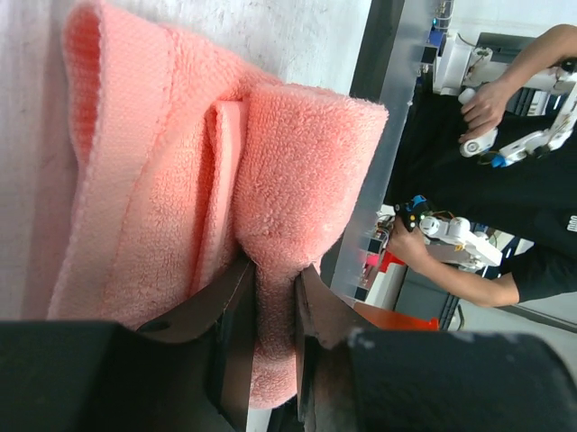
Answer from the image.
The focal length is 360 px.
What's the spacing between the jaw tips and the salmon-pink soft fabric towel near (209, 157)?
2.2 inches away.

